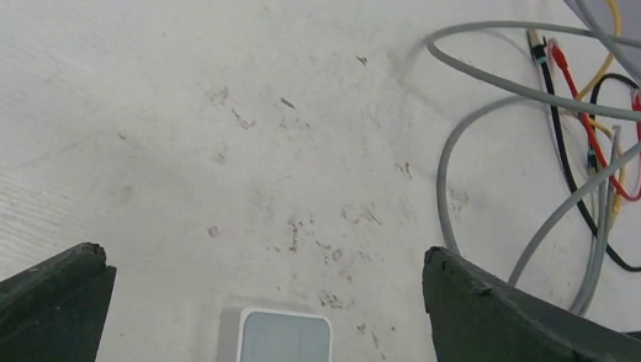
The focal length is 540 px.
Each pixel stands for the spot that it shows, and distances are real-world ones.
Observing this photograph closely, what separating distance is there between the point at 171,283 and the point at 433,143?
0.891 feet

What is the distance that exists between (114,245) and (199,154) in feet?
0.251

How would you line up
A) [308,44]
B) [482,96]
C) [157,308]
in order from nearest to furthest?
1. [157,308]
2. [308,44]
3. [482,96]

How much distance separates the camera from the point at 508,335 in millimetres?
93

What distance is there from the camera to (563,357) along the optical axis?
76 mm

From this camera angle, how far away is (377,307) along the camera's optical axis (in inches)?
15.63

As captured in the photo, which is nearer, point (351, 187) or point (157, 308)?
point (157, 308)

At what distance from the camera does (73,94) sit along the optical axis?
0.279 m

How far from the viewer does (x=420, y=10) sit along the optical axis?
500mm

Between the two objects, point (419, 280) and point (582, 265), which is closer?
point (419, 280)

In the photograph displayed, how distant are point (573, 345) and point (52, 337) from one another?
98mm

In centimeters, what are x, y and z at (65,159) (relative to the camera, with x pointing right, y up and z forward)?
(-13.3, 1.1, 27.0)

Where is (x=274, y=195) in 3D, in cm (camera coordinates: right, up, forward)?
(-3.1, -1.0, 35.4)

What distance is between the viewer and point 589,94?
2.316 ft

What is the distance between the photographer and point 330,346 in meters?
0.333

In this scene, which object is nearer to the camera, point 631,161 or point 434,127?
point 434,127

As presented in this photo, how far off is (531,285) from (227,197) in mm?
354

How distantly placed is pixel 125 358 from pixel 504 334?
23.3 cm

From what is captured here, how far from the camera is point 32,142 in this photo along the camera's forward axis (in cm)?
26.1

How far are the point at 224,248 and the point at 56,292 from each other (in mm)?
214

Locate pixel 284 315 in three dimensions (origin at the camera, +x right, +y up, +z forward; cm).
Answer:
(-2.2, -8.0, 31.5)

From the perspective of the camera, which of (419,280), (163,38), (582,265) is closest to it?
(163,38)

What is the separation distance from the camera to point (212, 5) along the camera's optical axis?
349mm
